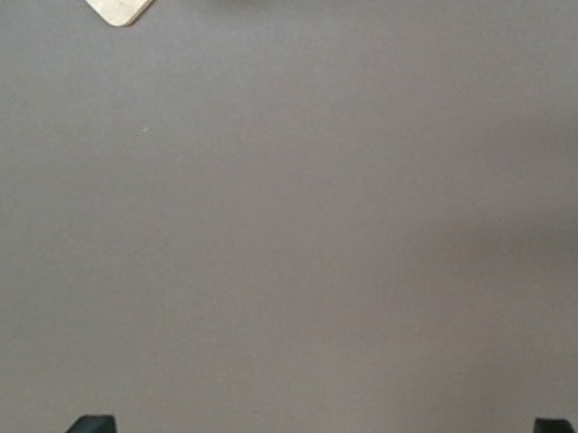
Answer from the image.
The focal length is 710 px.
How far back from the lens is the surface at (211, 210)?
Approximately 0.657 metres.
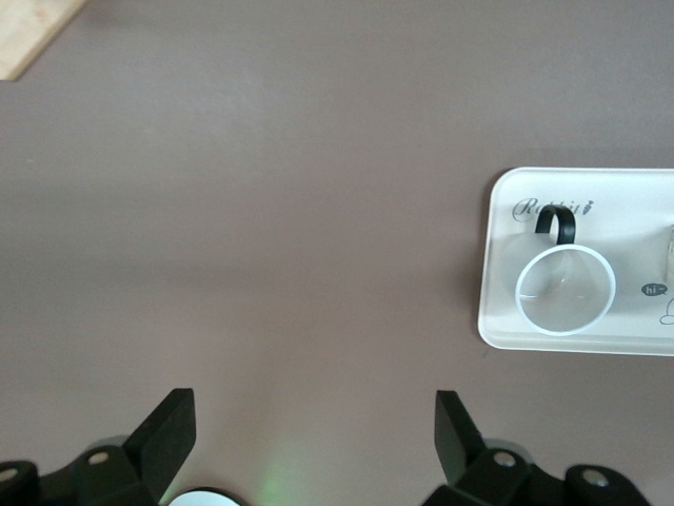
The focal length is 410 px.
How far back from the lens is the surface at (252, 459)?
Approximately 0.594 metres.
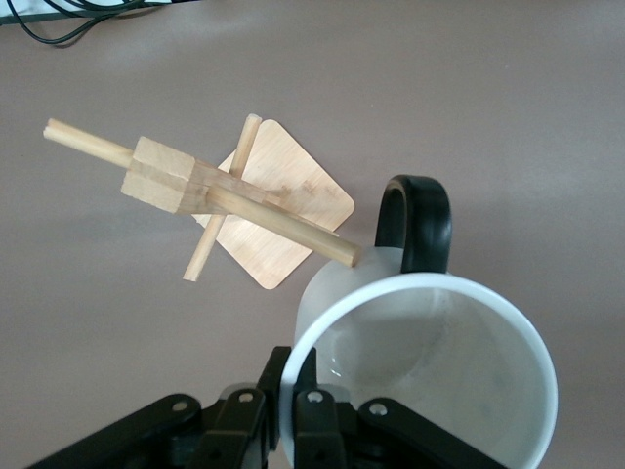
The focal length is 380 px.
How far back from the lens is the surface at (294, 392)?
Approximately 0.129 metres.
